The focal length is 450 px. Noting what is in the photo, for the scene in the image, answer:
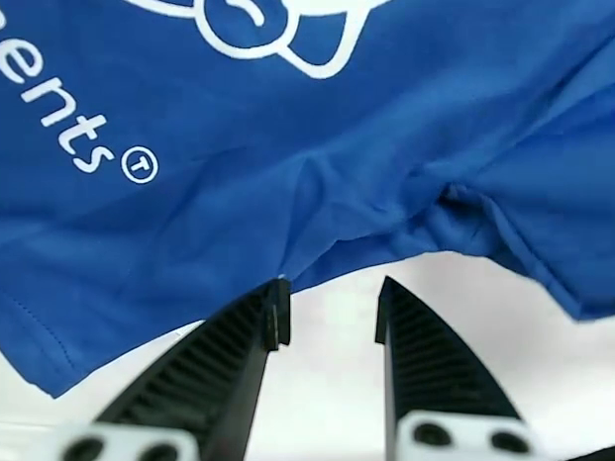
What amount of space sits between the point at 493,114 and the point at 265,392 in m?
0.160

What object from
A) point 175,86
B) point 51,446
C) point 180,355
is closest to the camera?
point 51,446

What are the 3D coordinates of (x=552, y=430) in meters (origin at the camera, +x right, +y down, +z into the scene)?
(0.131, 0.107, 0.239)

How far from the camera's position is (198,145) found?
0.146 metres

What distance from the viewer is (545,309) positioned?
0.651ft

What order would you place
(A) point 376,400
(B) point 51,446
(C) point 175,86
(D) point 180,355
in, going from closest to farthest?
(B) point 51,446 < (D) point 180,355 < (C) point 175,86 < (A) point 376,400

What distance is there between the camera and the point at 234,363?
0.322ft

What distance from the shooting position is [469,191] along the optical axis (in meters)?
0.146

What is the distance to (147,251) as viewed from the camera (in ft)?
0.538

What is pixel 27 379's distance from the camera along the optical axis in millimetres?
188

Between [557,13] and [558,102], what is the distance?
26 millimetres

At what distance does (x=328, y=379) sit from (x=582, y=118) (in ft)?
0.496

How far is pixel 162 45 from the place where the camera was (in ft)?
0.431

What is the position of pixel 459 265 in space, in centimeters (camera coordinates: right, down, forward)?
(6.3, 1.5, 18.5)

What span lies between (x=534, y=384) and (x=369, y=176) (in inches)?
5.89

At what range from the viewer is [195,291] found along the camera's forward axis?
0.558 ft

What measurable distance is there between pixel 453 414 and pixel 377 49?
10.0 centimetres

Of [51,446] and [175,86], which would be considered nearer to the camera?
[51,446]

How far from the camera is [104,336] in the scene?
184mm

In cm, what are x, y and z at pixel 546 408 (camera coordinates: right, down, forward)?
(12.3, 9.1, 23.0)

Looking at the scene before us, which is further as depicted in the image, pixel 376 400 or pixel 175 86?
pixel 376 400

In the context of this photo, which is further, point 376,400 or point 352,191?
point 376,400

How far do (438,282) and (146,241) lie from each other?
0.118m
